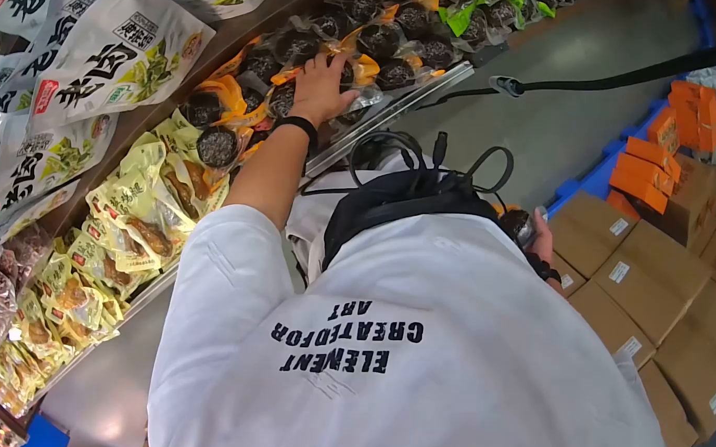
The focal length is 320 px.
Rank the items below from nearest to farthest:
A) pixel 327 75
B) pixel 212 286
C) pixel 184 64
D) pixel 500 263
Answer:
1. pixel 212 286
2. pixel 500 263
3. pixel 184 64
4. pixel 327 75

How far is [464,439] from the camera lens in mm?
139

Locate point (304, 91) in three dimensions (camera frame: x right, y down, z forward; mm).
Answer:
(-86, -224, 503)

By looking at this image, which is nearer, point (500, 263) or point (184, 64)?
point (500, 263)

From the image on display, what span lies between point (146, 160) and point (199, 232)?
0.335 meters

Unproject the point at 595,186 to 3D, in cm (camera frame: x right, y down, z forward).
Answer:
(127.0, -20.0, 134.9)

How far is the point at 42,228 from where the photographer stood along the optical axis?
44.7cm

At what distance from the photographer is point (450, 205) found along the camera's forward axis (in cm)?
34.4

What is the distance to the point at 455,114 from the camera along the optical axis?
1.457 meters

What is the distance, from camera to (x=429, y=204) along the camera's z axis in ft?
1.106

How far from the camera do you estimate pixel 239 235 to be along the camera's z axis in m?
0.279

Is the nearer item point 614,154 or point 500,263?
point 500,263

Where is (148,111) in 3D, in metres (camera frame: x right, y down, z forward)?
(-0.351, -0.195, 0.434)

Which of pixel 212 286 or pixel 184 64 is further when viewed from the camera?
pixel 184 64

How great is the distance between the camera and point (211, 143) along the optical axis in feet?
1.744

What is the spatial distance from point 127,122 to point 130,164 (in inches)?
4.02

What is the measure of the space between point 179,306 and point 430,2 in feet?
2.143

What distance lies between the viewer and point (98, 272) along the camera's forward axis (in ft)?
1.901

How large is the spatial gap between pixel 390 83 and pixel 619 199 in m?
1.464

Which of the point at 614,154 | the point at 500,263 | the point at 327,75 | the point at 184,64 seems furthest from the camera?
the point at 614,154

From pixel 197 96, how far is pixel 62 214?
0.389 m

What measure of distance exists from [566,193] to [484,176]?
474 millimetres

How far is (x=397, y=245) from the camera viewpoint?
31.7 centimetres
